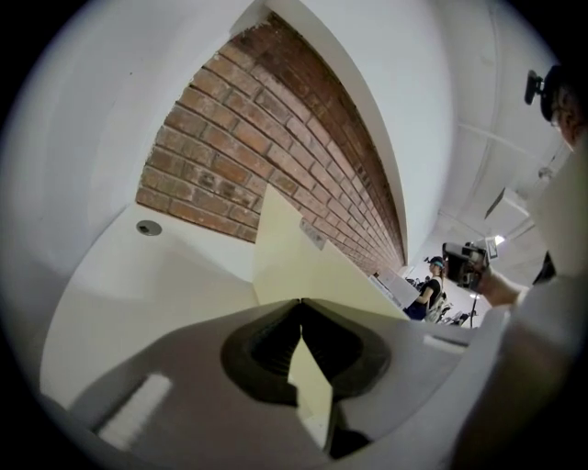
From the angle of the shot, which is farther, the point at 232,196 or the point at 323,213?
the point at 323,213

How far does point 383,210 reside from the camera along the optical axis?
992 millimetres

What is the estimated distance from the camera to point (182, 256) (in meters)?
0.271

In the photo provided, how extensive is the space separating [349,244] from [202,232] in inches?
35.72

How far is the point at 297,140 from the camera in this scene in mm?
418

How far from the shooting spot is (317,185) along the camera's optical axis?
56.0 cm

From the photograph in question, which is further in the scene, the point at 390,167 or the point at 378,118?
the point at 390,167

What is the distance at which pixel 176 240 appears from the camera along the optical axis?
294 mm

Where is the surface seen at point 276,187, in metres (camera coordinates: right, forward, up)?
(-0.071, 0.474, 0.163)

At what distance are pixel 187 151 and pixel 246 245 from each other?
367mm

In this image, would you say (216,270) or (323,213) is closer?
(216,270)

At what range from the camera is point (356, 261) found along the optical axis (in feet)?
3.980

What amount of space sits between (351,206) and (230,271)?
2.250ft

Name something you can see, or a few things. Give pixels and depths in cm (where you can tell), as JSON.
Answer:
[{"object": "pale yellow cover", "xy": [284, 257]}, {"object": "brick wall", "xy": [239, 138], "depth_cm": 33.3}]

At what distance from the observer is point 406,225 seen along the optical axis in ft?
3.638

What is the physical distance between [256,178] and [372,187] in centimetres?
69.4

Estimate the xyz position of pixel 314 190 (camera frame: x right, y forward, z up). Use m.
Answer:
(0.079, 0.566, 0.183)

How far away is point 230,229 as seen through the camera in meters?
0.469
